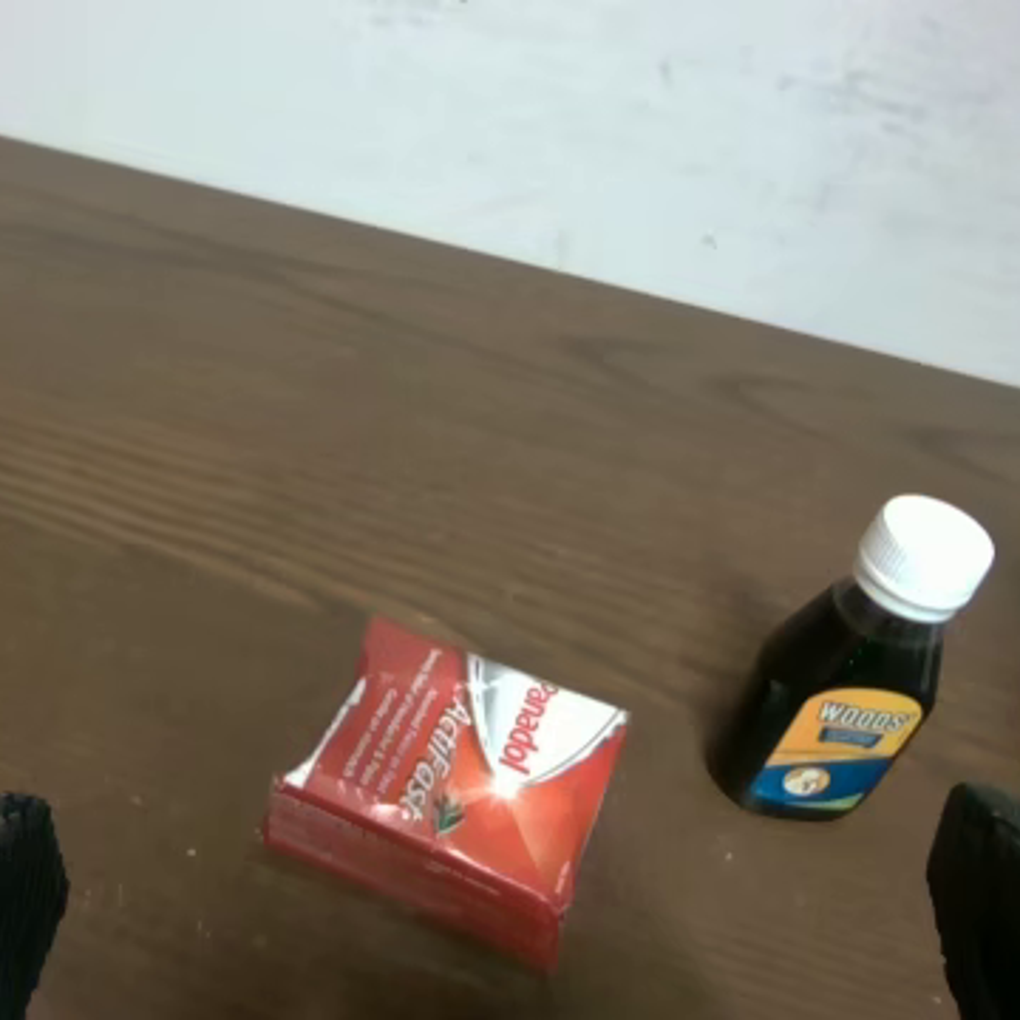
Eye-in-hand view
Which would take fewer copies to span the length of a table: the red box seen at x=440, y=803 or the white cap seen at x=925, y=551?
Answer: The red box
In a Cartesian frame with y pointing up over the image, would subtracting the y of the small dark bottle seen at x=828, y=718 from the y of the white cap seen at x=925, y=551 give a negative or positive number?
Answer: Positive
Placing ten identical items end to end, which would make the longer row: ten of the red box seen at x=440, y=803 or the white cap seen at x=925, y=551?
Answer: The red box
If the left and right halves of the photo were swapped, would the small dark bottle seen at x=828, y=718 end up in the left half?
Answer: Yes
